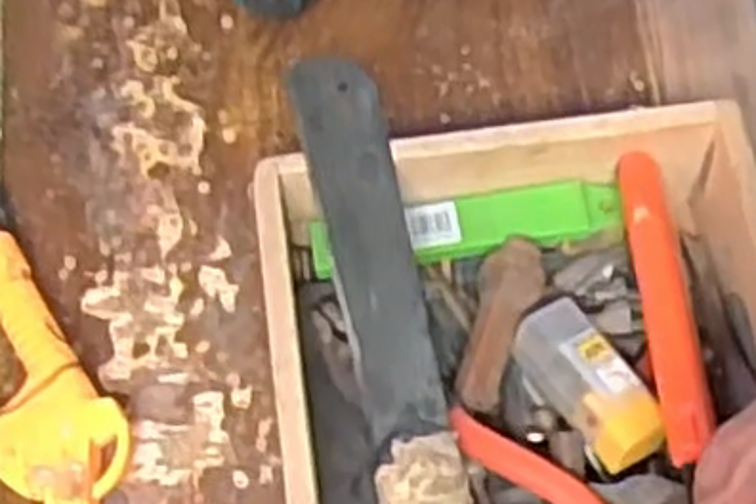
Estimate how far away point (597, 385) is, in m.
0.488
